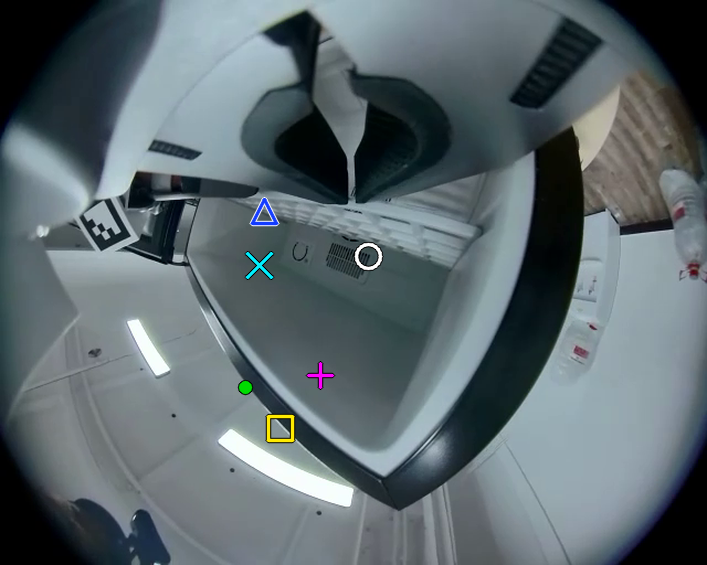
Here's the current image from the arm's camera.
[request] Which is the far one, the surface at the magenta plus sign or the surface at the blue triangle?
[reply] The surface at the blue triangle.
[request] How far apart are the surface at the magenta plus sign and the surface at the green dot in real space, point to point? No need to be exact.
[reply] 333 centimetres.
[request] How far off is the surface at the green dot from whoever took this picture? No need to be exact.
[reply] 228 centimetres.
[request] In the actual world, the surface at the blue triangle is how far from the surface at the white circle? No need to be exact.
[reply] 23 centimetres.
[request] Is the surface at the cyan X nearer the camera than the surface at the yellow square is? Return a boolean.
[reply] True
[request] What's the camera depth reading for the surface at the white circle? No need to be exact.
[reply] 29 centimetres.
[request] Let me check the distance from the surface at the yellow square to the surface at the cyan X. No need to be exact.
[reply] 282 centimetres.
